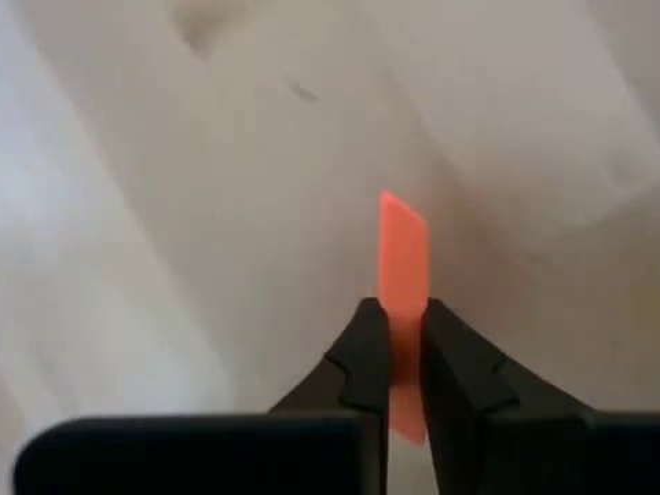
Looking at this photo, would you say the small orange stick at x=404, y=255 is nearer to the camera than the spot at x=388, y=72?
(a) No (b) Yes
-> (b) Yes
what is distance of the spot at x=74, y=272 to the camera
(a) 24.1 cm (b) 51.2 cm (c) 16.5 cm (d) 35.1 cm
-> (c) 16.5 cm
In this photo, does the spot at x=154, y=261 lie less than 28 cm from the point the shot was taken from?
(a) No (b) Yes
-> (b) Yes
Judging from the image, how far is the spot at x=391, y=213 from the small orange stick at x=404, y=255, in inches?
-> 0.4 in.
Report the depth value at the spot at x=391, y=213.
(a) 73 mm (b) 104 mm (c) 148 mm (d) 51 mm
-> (b) 104 mm
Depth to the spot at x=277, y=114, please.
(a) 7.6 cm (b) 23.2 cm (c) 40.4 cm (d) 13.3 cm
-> (d) 13.3 cm
